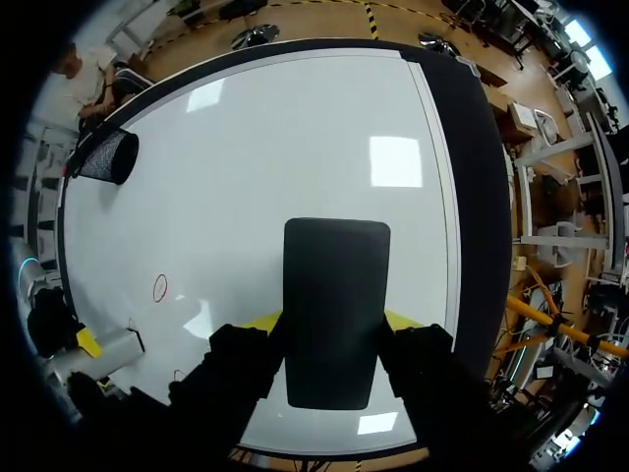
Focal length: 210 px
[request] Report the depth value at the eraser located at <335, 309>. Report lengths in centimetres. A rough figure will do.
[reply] 10 centimetres.
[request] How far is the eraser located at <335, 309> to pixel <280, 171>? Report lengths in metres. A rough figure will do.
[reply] 0.14 metres.
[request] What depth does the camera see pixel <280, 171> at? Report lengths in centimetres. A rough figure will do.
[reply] 18 centimetres.
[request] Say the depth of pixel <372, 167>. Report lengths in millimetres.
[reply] 181 millimetres.
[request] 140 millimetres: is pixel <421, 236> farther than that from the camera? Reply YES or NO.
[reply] YES.
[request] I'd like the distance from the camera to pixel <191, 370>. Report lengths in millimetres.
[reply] 194 millimetres.
